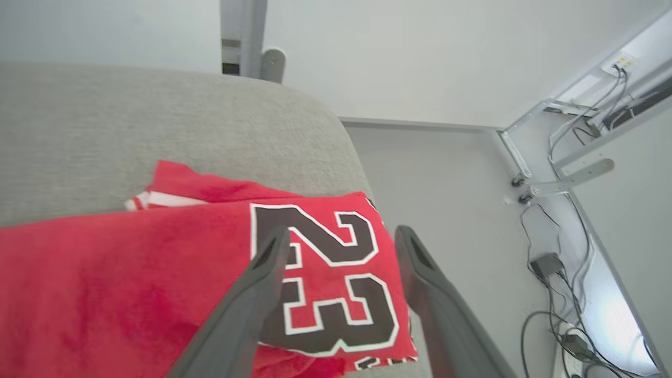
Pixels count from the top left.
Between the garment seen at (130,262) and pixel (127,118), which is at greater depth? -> Pixel (127,118).
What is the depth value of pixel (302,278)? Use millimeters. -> Around 176 millimeters.
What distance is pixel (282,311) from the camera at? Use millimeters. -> Around 159 millimeters.
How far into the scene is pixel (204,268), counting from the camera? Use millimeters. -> Around 162 millimeters.
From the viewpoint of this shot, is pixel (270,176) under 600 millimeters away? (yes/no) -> Yes.
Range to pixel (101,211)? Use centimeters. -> Around 19.7 centimeters.
